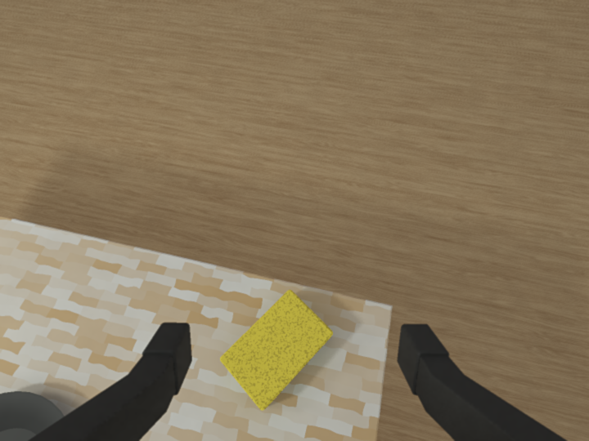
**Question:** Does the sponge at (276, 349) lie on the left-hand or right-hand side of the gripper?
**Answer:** Left.

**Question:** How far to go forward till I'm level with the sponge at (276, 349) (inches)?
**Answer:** 8.8 inches.

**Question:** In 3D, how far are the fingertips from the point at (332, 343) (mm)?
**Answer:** 312 millimetres.

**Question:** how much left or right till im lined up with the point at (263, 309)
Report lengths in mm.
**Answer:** 34 millimetres to the left.

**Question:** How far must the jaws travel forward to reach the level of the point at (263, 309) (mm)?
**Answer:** 281 millimetres.

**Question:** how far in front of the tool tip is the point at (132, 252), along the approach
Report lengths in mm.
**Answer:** 340 millimetres.

